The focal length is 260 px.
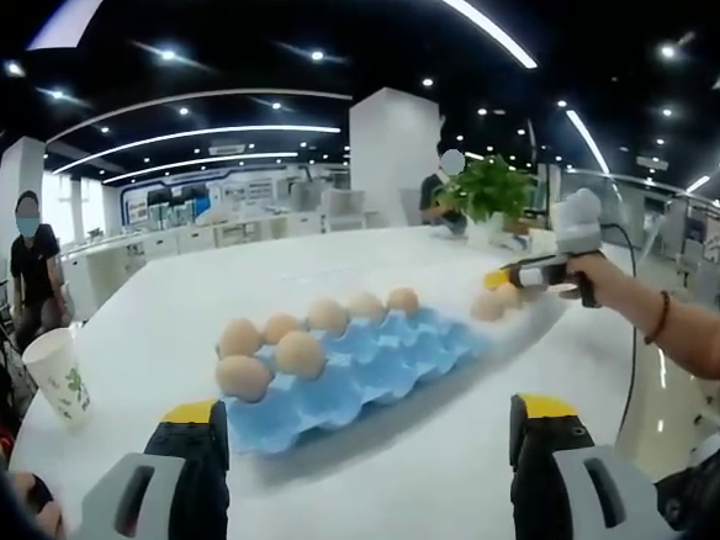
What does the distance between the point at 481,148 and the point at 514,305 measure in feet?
16.837

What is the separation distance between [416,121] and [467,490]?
162.52 inches

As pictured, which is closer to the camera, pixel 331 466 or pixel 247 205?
pixel 331 466

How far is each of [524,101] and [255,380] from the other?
489.0 cm

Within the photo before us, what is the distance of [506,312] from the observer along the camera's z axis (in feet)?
0.892

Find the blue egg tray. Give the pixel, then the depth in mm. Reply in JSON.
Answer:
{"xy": [365, 365], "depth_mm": 200}

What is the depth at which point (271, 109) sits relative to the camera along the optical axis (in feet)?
13.157

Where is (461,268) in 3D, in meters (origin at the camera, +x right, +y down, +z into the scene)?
(0.244, -0.006, 0.596)

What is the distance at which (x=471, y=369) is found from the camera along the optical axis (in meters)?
0.230

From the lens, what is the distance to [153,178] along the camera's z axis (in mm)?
4241

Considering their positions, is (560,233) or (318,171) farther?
(318,171)

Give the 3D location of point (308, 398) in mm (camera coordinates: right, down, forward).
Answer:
(-37, 91, 167)

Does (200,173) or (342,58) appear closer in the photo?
(342,58)

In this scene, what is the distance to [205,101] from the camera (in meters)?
3.102

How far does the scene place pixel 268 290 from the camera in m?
0.470

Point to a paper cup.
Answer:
(61,374)

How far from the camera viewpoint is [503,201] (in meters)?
0.791

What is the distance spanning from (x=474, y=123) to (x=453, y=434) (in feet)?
17.102

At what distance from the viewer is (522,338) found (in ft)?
0.895
